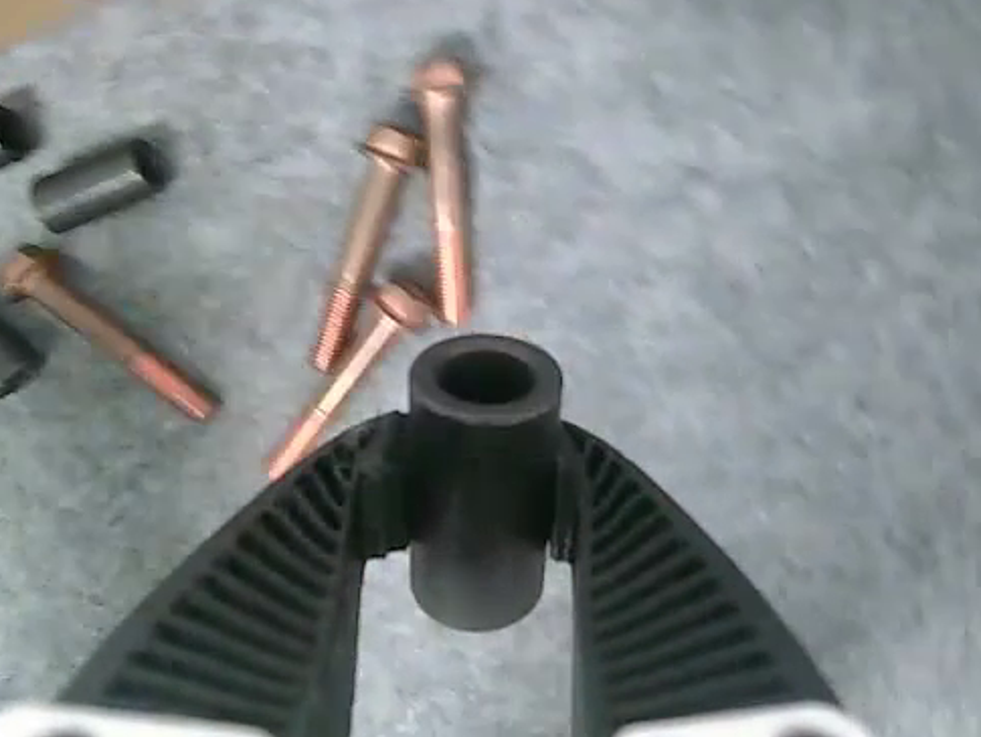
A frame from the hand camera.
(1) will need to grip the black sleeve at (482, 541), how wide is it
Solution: 0.7 inches
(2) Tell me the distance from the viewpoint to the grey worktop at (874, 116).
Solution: 9.9 inches
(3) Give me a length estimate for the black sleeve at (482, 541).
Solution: 1.7 inches
